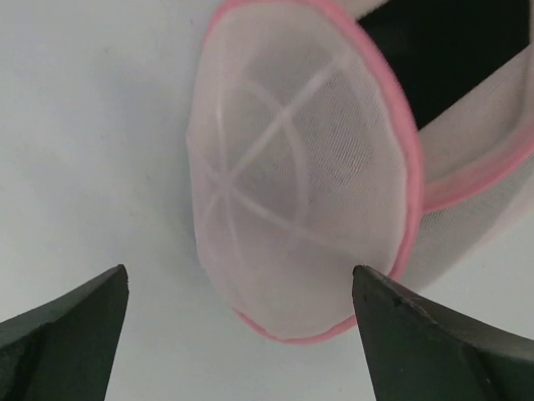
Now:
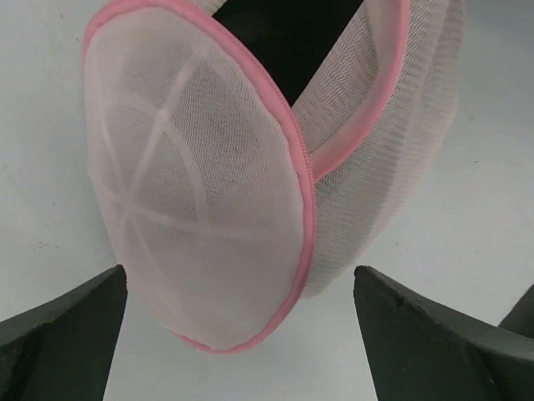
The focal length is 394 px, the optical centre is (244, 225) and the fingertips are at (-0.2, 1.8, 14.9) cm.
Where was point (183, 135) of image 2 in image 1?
[301, 137]
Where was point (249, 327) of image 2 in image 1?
[314, 325]
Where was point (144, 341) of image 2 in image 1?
[204, 314]
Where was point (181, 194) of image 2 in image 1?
[283, 192]
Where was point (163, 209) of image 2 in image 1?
[260, 199]
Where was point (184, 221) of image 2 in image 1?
[279, 216]
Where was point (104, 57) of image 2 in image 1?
[235, 37]
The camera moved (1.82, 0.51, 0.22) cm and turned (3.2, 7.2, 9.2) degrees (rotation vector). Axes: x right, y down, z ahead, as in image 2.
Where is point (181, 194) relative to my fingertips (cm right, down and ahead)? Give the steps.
Match in image 1: (283, 192)
Lens distortion: small
Without the rotation = (283, 192) rotated by (-3.2, -7.2, -9.2) degrees = (230, 212)
Parallax in x = 230 − 181 = 49 px
Pixels from centre = 230 − 244 = -14 px
Depth = (focal length × move right − pixels from centre × move ahead) ÷ parallax = (394 × 1.82 − (-14) × 0.22) ÷ 49 = (717.08 − (-3.08)) ÷ 49 = 720.16 ÷ 49 = 14.7 cm
Right of the camera = (x − centre x) × depth ÷ focal length = (181 − 244) × 14.7 ÷ 394 = -2.4 cm
Down from the camera = (y − centre y) × depth ÷ focal length = (194 − 225) × 14.7 ÷ 394 = -1.2 cm
From the fingertips = (right, down, depth) − fingertips = (-2.4, -1.2, 14.7) − (-0.2, 1.8, 14.9) = (-2.2, -3.0, -0.2) cm
Would the fingertips close on that exact spot? no
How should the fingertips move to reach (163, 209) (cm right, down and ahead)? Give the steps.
Match in image 1: (260, 199)
Lens distortion: small
Without the rotation = (260, 199) rotated by (-3.2, -7.2, -9.2) degrees = (208, 223)
Parallax in x = 208 − 163 = 45 px
Pixels from centre = 208 − 244 = -36 px
Depth = (focal length × move right − pixels from centre × move ahead) ÷ parallax = (394 × 1.82 − (-36) × 0.22) ÷ 45 = (717.08 − (-7.92)) ÷ 45 = 725 ÷ 45 = 16.1 cm
Right of the camera = (x − centre x) × depth ÷ focal length = (163 − 244) × 16.1 ÷ 394 = -3.3 cm
Down from the camera = (y − centre y) × depth ÷ focal length = (209 − 225) × 16.1 ÷ 394 = -0.7 cm
From the fingertips = (right, down, depth) − fingertips = (-3.3, -0.7, 16.1) − (-0.2, 1.8, 14.9) = (-3.1, -2.5, 1.2) cm
Would the fingertips close on that exact spot? no
